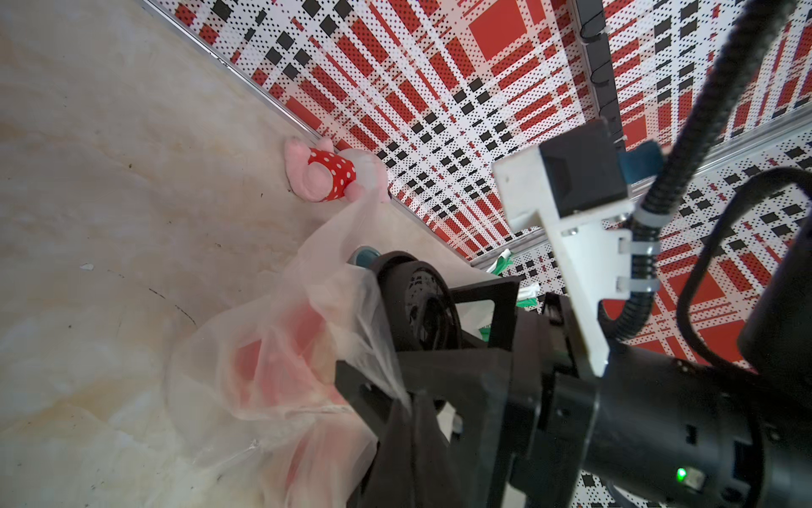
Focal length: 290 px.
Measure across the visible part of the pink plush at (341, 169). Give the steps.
True size ≈ 15.9 cm
Endpoints: (285, 169), (385, 170)
Apparent size = sqrt((385 - 285)^2 + (170 - 169)^2) = 100 px
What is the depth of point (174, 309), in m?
0.257
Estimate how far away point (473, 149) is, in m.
0.640
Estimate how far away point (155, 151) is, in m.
0.294
